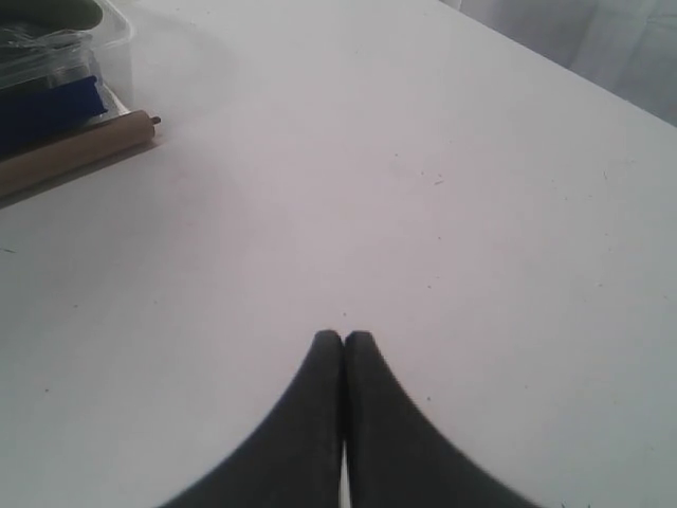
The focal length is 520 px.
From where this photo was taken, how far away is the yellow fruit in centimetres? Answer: Yellow fruit not found
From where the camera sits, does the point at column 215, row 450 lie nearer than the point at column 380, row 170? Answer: Yes
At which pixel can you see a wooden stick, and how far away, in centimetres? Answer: column 74, row 152, 39cm
